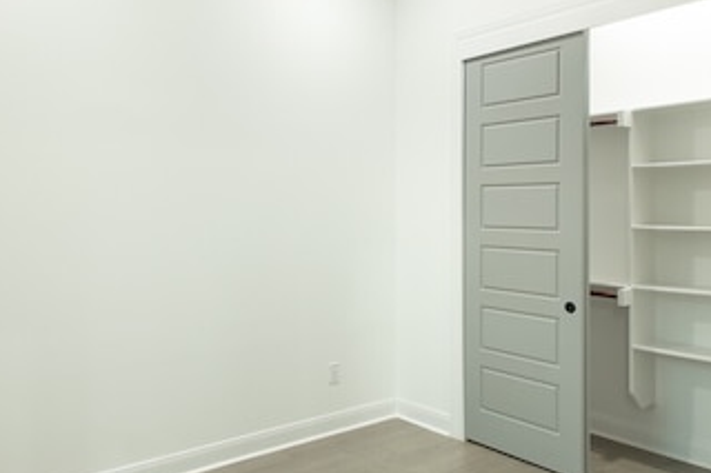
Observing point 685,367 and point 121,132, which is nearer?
point 121,132

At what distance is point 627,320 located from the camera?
3985 mm

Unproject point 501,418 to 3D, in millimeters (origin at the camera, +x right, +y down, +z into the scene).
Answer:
(835, 1066, 3793)

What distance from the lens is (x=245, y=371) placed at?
3.60 meters

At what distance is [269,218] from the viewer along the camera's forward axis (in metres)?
3.68

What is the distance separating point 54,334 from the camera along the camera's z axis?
2832mm

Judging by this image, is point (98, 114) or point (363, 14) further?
point (363, 14)

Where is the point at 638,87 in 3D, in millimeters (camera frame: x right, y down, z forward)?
(1680, -904, 3877)

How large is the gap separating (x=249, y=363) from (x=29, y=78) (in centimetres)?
195

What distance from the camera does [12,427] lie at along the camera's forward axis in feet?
8.92

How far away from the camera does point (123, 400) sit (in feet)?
10.1

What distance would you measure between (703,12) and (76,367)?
12.6ft

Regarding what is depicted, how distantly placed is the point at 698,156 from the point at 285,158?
2.36m

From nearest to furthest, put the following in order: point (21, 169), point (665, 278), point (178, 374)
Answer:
point (21, 169) < point (178, 374) < point (665, 278)

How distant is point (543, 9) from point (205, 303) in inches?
97.3

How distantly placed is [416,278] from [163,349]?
179cm

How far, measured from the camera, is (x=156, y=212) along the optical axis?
3175 millimetres

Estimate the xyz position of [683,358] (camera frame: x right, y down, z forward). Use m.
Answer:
(1.84, 0.68, 3.75)

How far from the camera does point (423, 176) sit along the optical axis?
419 centimetres

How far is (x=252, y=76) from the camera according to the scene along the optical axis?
11.7 feet

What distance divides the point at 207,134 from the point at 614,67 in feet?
8.35

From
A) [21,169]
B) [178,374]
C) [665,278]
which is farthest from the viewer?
[665,278]
